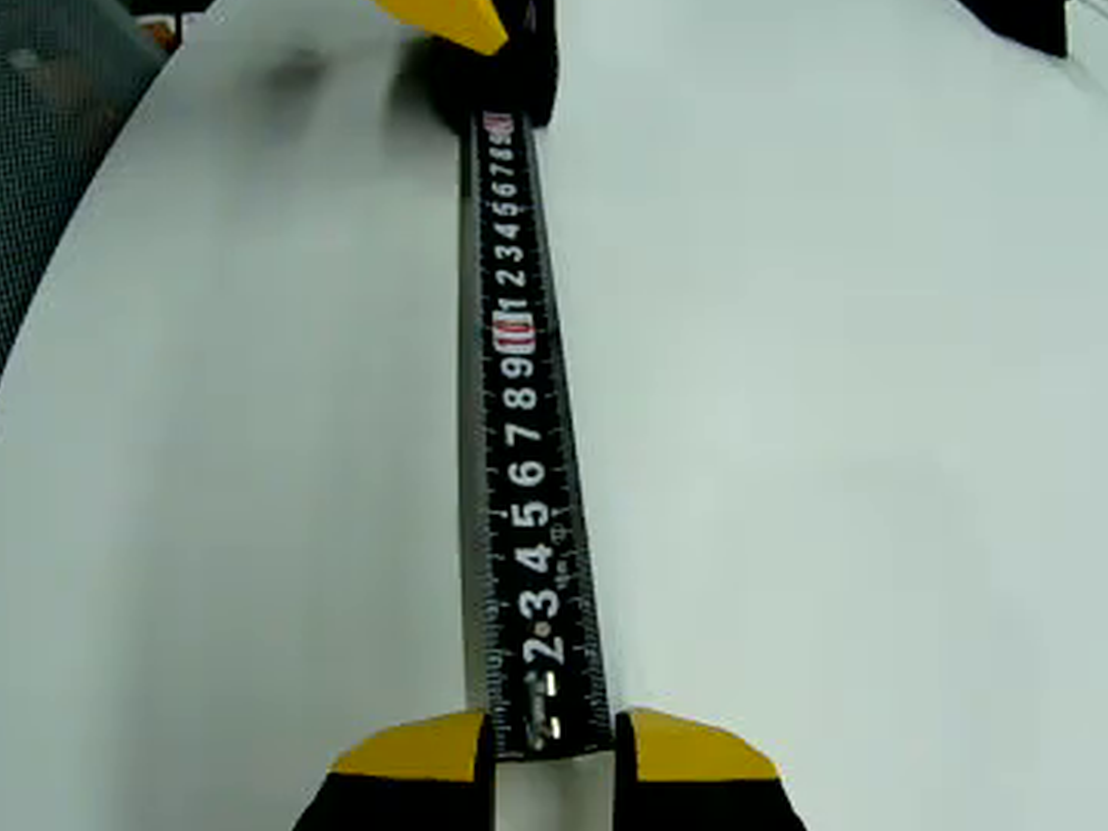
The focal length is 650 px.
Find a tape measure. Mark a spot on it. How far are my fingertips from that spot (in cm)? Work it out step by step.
Where the fingertips would meet: at (576, 686), depth ≈ 12.5 cm
Tape measure: at (530, 629), depth ≈ 12.0 cm
Forward = object depth - fingertip depth = 12.0 - 12.5 = -0.5 cm
Right of the fingertips ≈ -0.9 cm
Down from the fingertips ≈ -1.5 cm
Distance = √(forward² + right² + down²) = √((-0.5)² + (-0.9)² + (-1.5)²) = 1.8 cm
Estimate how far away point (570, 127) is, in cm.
22.5
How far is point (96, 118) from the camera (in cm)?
25.6
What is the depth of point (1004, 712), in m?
0.12
